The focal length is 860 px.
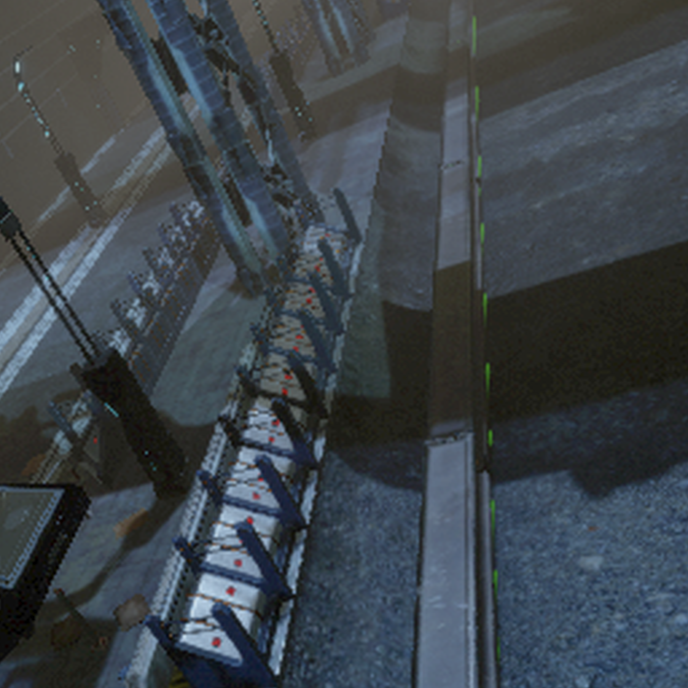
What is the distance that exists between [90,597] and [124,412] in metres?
2.70

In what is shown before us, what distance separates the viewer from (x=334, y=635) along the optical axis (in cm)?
1009

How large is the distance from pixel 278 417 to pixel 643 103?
13.5 metres

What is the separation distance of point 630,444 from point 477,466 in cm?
195

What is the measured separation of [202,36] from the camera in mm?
16588

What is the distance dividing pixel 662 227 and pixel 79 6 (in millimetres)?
33741

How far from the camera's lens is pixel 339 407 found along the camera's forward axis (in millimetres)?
13552

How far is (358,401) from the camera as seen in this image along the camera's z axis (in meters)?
14.0

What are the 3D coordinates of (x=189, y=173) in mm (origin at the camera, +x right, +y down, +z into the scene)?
(-3055, -3183, 16464)

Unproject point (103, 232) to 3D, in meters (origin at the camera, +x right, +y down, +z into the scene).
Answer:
(-7.90, -3.52, 27.26)

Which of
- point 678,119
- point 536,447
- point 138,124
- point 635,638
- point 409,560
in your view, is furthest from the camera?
point 138,124

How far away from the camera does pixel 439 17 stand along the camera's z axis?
35246 millimetres

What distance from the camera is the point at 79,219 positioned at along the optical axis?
98.4 ft

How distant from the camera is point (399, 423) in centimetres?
1382

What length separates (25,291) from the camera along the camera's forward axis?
25412 mm

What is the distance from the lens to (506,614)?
10235 millimetres

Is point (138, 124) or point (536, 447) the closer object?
point (536, 447)

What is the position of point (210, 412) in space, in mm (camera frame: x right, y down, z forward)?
(-2382, 1224, 14650)

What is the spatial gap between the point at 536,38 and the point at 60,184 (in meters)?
19.0

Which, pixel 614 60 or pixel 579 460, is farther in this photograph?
pixel 614 60

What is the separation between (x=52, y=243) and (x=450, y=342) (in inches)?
748

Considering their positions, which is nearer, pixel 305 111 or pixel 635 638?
pixel 635 638

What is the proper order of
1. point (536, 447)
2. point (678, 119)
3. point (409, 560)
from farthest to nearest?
point (678, 119) > point (536, 447) > point (409, 560)
